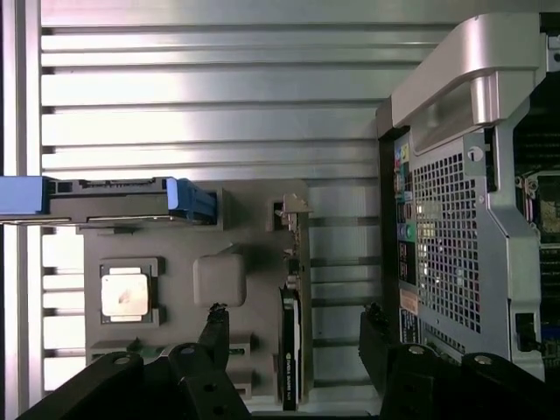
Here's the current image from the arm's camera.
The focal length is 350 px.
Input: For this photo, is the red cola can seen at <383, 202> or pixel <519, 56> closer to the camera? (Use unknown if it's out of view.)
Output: unknown
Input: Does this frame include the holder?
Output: yes
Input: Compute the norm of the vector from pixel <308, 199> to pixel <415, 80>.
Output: Best guess: 5.7 in.
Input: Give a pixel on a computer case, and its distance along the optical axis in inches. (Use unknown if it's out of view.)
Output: <447, 245>, 9.4 in
